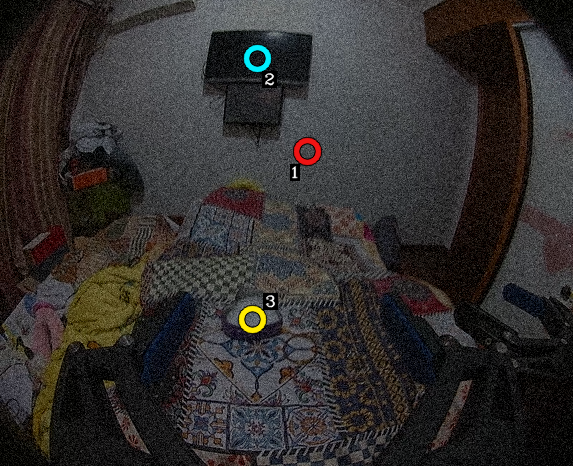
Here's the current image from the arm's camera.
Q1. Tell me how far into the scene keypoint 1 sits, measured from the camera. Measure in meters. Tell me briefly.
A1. Roughly 1.525m from the viewpoint.

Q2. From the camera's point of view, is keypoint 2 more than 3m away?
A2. no

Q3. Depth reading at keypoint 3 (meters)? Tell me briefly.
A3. 0.337m.

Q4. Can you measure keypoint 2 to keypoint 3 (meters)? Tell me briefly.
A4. It comes to 1.564m.

